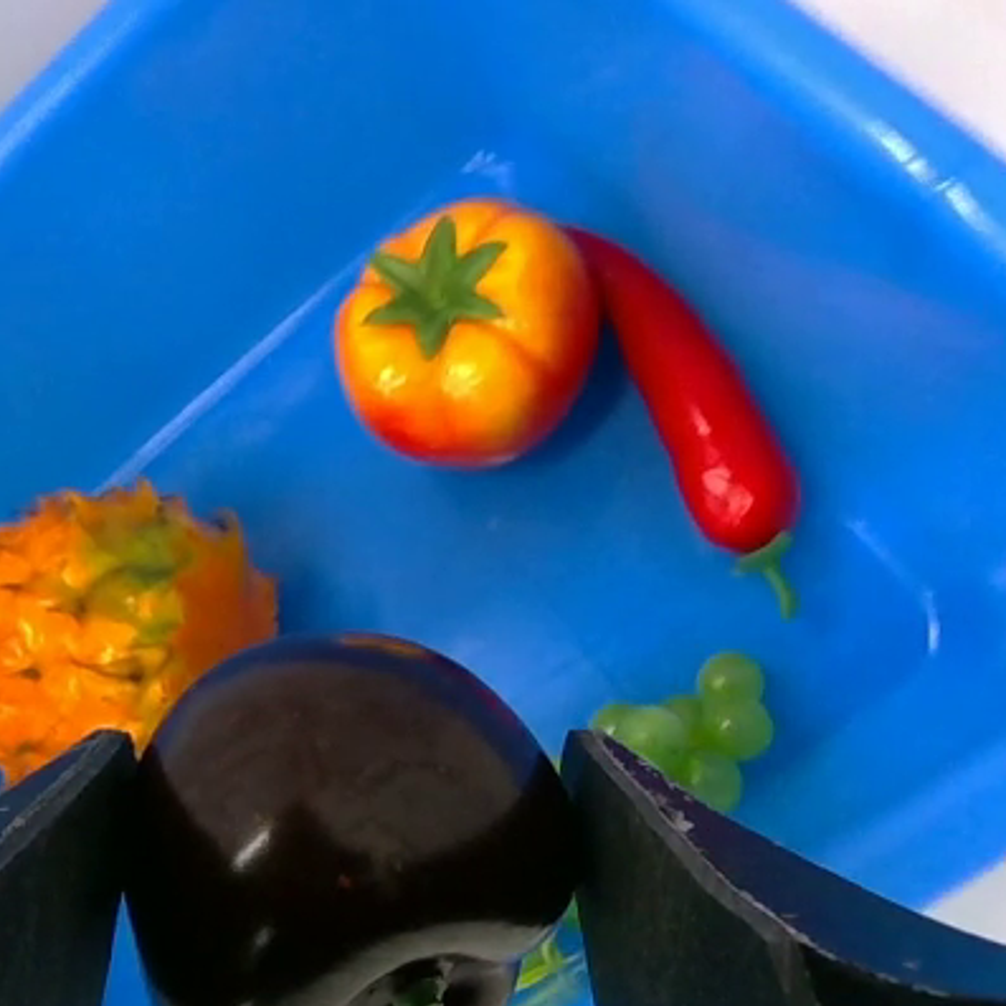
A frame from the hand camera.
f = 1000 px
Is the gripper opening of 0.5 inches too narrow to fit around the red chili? Yes.
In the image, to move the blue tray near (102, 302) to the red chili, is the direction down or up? Down.
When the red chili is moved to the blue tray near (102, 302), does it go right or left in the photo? Left.
